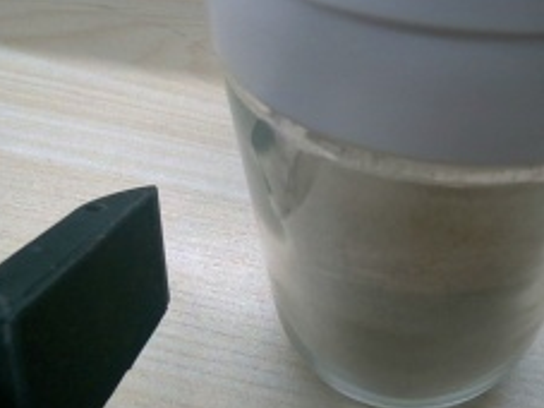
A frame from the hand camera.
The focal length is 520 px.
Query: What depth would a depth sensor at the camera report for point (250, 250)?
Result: around 12.7 cm
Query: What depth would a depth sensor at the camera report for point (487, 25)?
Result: around 3.2 cm
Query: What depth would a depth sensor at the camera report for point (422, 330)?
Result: around 6.8 cm
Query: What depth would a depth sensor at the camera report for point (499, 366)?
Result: around 8.3 cm
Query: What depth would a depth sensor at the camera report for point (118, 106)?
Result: around 16.6 cm
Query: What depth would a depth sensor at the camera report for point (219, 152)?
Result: around 14.9 cm
